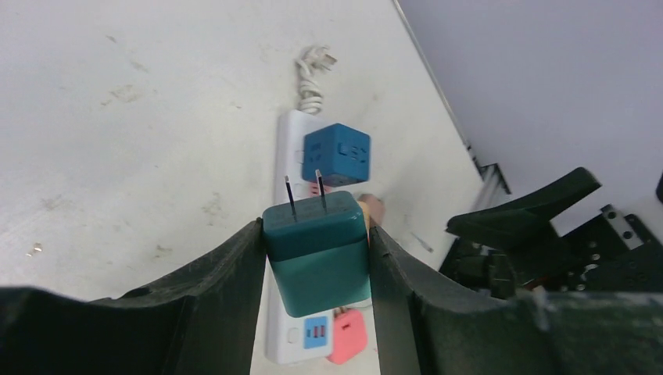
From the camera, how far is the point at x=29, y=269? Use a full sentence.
The camera sees the point at x=29, y=269 at a depth of 27.1 centimetres.

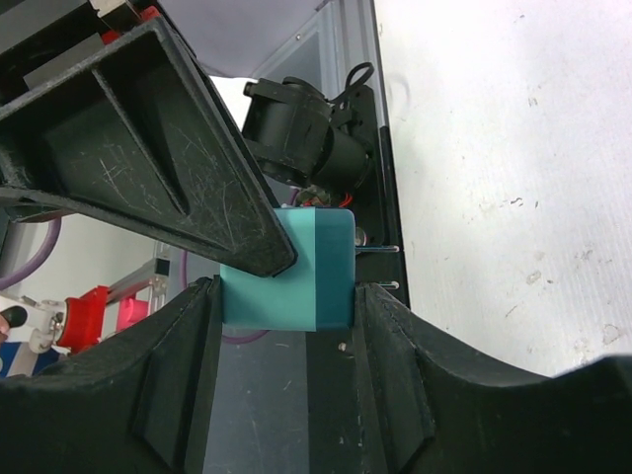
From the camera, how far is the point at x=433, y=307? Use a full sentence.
The camera sees the point at x=433, y=307 at a depth of 37.3 centimetres.

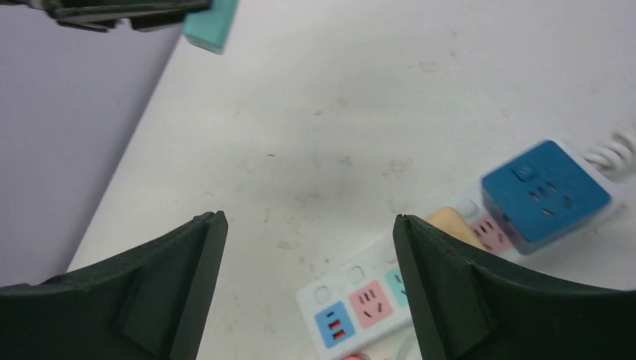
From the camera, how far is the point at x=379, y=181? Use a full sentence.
The camera sees the point at x=379, y=181 at a depth of 39.0 centimetres.

